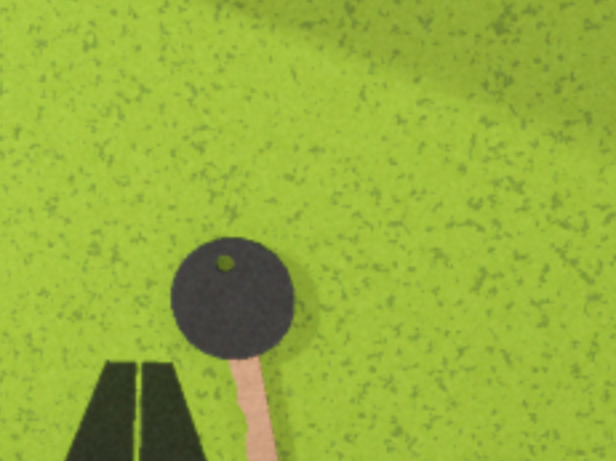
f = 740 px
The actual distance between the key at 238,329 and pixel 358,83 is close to 0.058 m.
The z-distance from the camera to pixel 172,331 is 0.167 m.
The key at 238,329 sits 0.164 m from the camera.
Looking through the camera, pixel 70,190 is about 0.161 m away.
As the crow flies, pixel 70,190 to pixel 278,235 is 0.048 m.
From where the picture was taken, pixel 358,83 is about 0.159 m away.
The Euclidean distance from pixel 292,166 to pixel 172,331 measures 0.046 m.
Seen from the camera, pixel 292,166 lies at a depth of 0.162 m.
